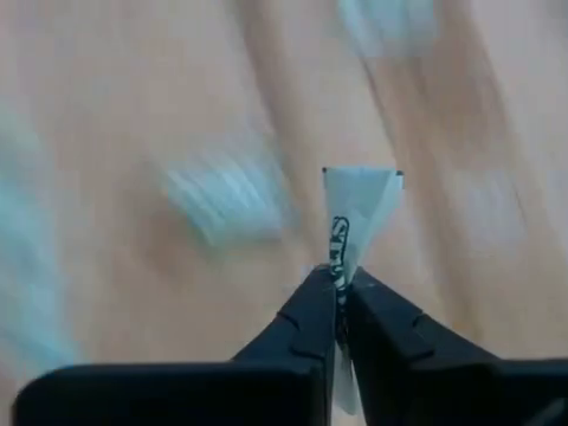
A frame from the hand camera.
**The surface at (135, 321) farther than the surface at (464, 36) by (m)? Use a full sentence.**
With the surface at (464, 36) set to zero depth, the surface at (135, 321) sits at 0.033 meters.

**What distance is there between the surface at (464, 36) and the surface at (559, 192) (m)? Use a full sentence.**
In the real scene, the surface at (464, 36) and the surface at (559, 192) are separated by 0.067 meters, point to point.

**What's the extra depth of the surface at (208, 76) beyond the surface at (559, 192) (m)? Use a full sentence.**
Depth-wise, the surface at (208, 76) exceeds the surface at (559, 192) by 0.042 meters.

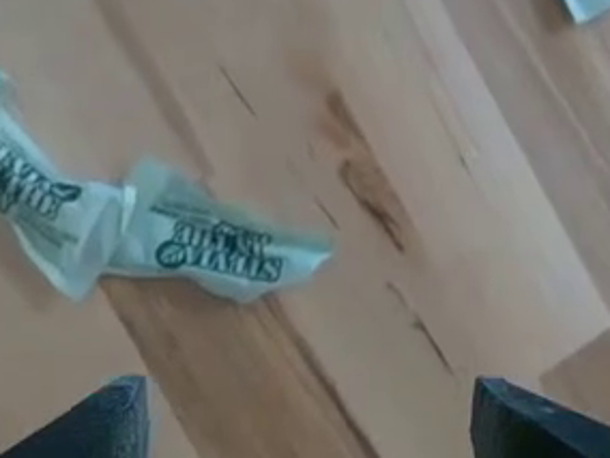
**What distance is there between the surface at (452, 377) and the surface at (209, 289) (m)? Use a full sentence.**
In the real scene, the surface at (452, 377) and the surface at (209, 289) are separated by 0.077 meters, point to point.

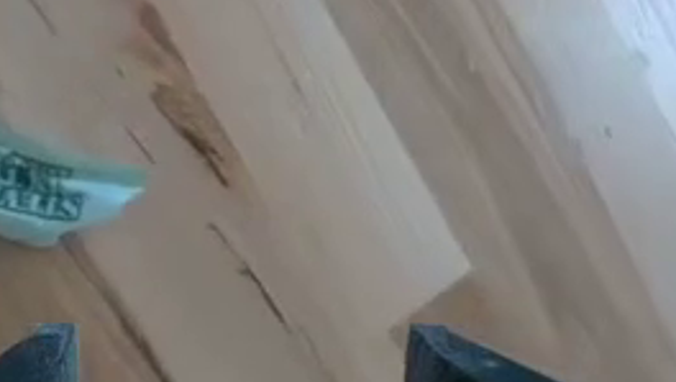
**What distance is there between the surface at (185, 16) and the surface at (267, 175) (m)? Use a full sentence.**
In the real scene, the surface at (185, 16) and the surface at (267, 175) are separated by 0.046 meters, point to point.

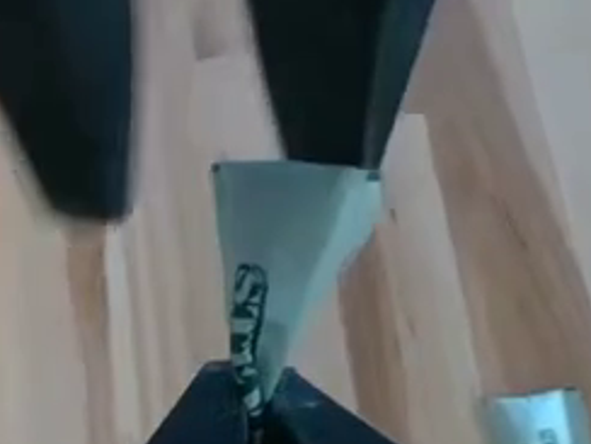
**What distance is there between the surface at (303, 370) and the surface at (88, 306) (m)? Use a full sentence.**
In the real scene, the surface at (303, 370) and the surface at (88, 306) are separated by 0.086 meters, point to point.

